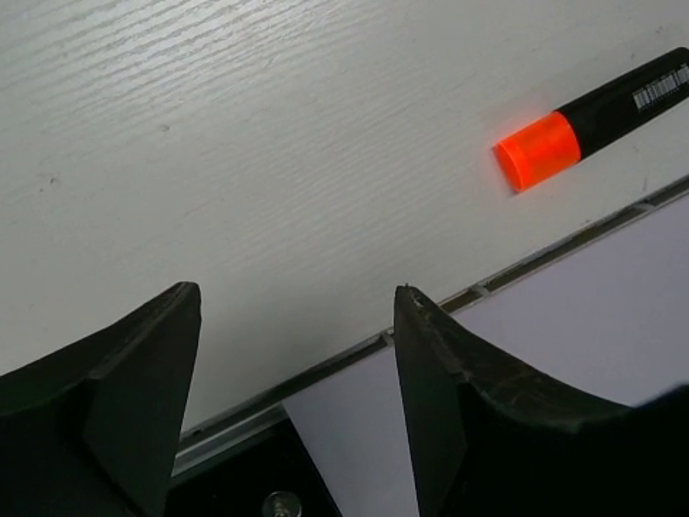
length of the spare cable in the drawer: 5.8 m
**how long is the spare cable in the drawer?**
5.8 m

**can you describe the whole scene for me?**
two dark gripper fingers reach in from the bottom over a whitish surface with a faint wood grain. a black and orange highlighter lies on it towards the upper right. a slanted edge or gap runs across the lower right, with a plain pale area and a dark patch beyond it.

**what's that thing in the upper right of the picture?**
it's a highlighter with a black body and a bright orange end.

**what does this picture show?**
a close view of a pale wood-grain surface with an orange and black highlighter on it, seen between two dark gripper fingers.

**between the spot at pixel (293, 440) and the spot at pixel (110, 497) which is further from camera**
spot at pixel (293, 440)

